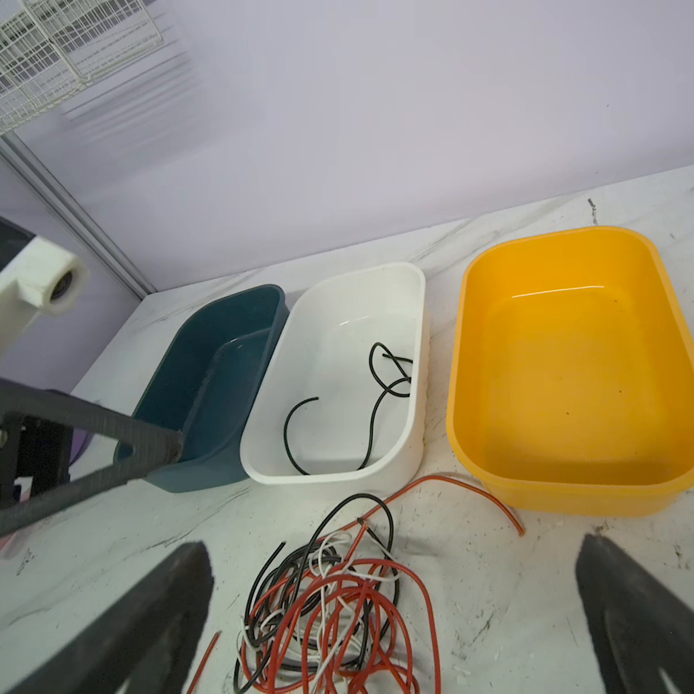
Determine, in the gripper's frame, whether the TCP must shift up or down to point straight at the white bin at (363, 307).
It's down in the gripper's frame.
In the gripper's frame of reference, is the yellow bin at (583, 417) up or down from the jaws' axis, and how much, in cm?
You'd move 11.2 cm down.
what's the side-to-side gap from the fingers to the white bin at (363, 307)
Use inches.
Approximately 1.1 in to the left.
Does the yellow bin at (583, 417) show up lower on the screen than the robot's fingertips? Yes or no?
No.
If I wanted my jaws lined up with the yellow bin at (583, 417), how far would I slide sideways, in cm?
It's 16.1 cm to the right.
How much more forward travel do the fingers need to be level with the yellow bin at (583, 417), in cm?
About 19.2 cm along the axis.
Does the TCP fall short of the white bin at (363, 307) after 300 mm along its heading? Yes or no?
yes
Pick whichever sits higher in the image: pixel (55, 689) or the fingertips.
In the image, the fingertips appear higher than pixel (55, 689).
